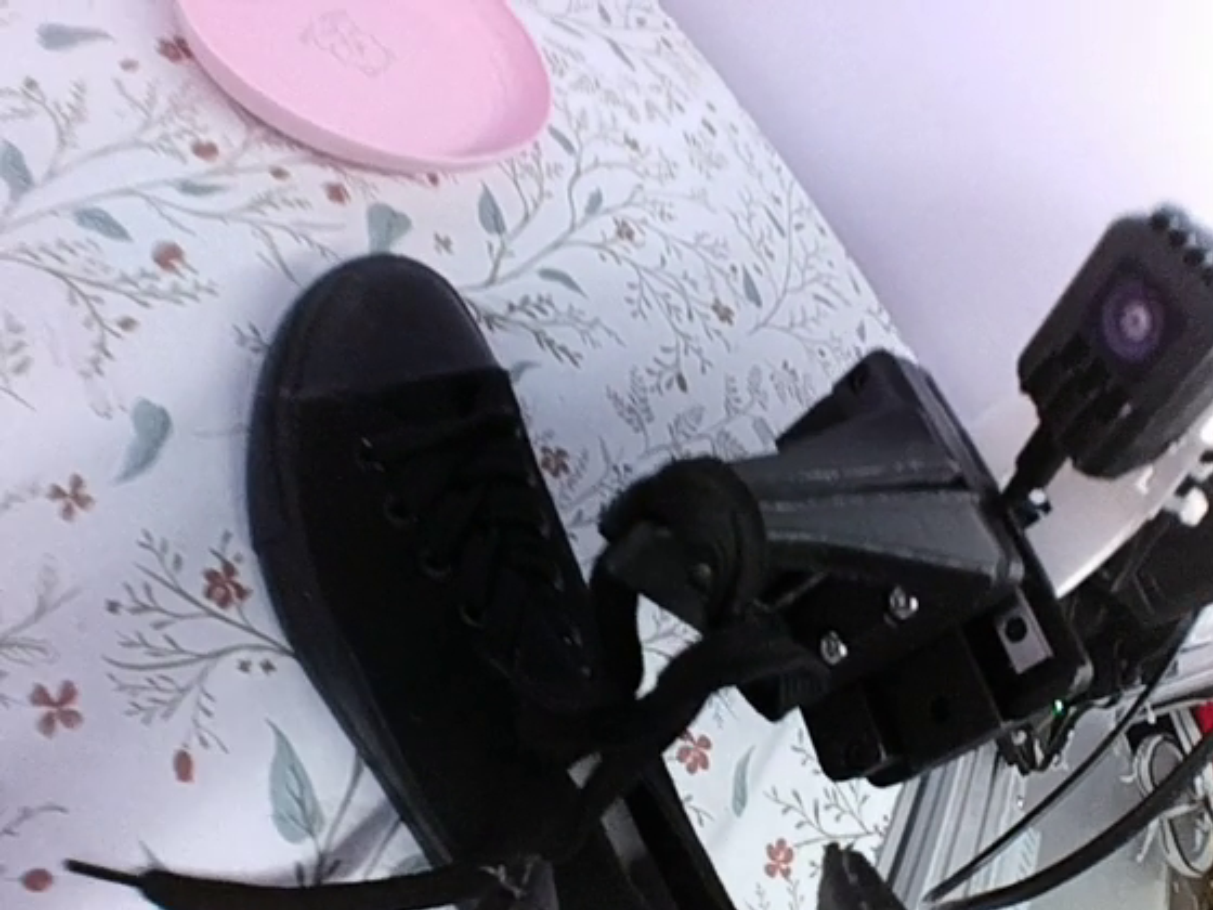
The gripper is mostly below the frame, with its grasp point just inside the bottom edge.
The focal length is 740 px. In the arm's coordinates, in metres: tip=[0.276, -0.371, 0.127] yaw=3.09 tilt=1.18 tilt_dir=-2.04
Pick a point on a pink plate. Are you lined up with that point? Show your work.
Pink plate: pixel (393, 85)
Spot straight below the gripper: (391, 882)
Offset right in the picture ≈ -0.075 m
Offset up in the picture ≈ 0.307 m
Picture right, in the arm's axes = (cos(yaw), sin(yaw)) = (cos(3.09), sin(3.09)) = (-0.999, 0.052)
Picture up, in the arm's axes = (-sin(yaw), cos(yaw)) = (-0.052, -0.999)
Move = offset right * picture right + offset up * picture up = -0.075 * (-0.999, 0.052) + 0.307 * (-0.052, -0.999) = (0.059, -0.311) m
Target = tip + move = (0.276, -0.371) + (0.059, -0.311) = (0.335, -0.682) m
Length of the move = sqrt(0.059^2 + (-0.311)^2) = 0.317 m
Lined up (within 0.02 m)? 0.317 >= 0.02, so no
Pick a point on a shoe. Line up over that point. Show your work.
Shoe: pixel (440, 618)
Spot straight below the gripper: (391, 882)
Offset right in the picture ≈ -0.004 m
Offset up in the picture ≈ 0.065 m
Picture right, in the arm's axes = (cos(yaw), sin(yaw)) = (cos(3.09), sin(3.09)) = (-0.999, 0.052)
Picture up, in the arm's axes = (-sin(yaw), cos(yaw)) = (-0.052, -0.999)
Move = offset right * picture right + offset up * picture up = -0.004 * (-0.999, 0.052) + 0.065 * (-0.052, -0.999) = (0.001, -0.065) m
Target = tip + move = (0.276, -0.371) + (0.001, -0.065) = (0.277, -0.436) m
Length of the move = sqrt(0.001^2 + (-0.065)^2) = 0.065 m
Already lined up (within 0.02 m)? 0.065 >= 0.02, so no
